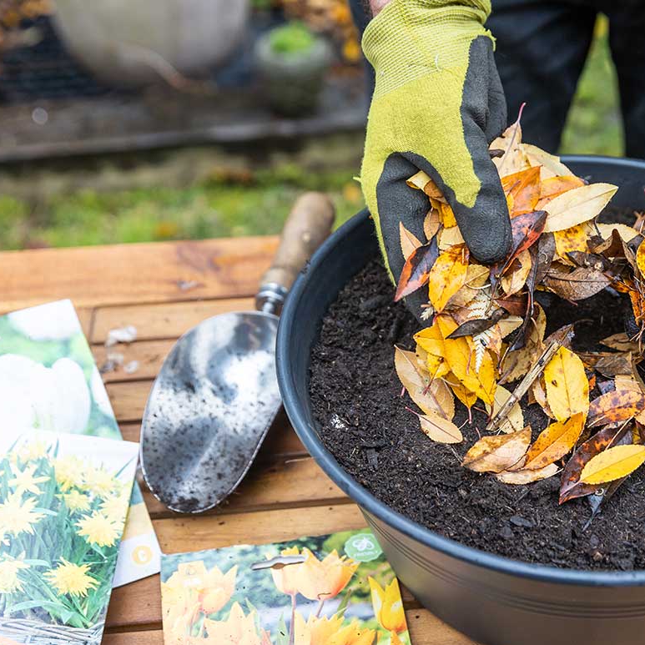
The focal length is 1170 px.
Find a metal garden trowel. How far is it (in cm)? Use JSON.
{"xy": [224, 381], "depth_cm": 87.2}
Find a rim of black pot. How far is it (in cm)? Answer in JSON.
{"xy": [587, 576], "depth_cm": 62.0}
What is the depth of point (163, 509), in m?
0.823
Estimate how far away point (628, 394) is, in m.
0.704
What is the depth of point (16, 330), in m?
0.903
